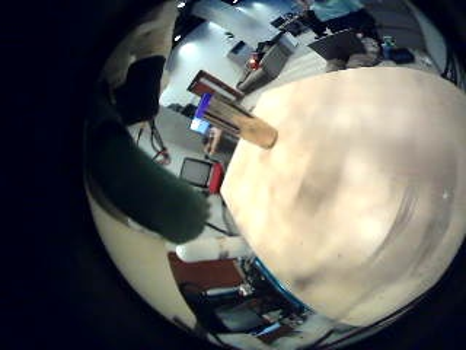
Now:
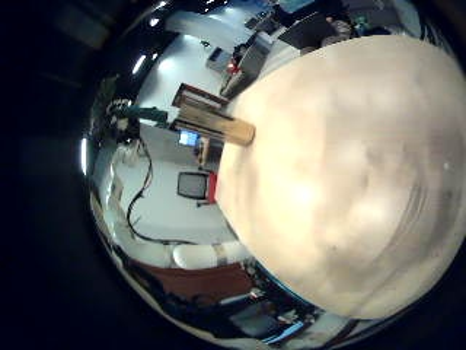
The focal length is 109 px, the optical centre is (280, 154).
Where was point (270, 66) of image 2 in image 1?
[292, 68]
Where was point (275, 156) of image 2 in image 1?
[295, 165]
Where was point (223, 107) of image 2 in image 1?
[238, 100]
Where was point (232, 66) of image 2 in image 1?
[253, 62]
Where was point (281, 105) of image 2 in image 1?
[307, 117]
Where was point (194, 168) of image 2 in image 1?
[200, 156]
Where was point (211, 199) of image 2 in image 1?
[215, 189]
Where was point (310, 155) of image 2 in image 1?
[331, 171]
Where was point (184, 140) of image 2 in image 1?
[195, 127]
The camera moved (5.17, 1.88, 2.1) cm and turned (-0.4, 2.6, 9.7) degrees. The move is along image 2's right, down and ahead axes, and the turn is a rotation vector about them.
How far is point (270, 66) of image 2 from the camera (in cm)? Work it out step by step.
In image 1: (292, 68)
Lens distortion: too large to triangulate
Depth ≈ 206.4 cm
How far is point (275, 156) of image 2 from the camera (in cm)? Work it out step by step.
In image 1: (295, 165)
Lens distortion: small
Without the rotation = (295, 165) rotated by (0.4, -2.6, -9.7) degrees = (292, 162)
Shift in x = 292 - 275 = 17 px
Pixels from centre = 292 - 280 = 12 px
Depth = (focal length × move right - pixels from centre × move ahead) / shift = (109 × 5.17 - 12 × 2.1) / 17 = (563.53 - 25.2) / 17 = 538.33 / 17 = 31.7 cm
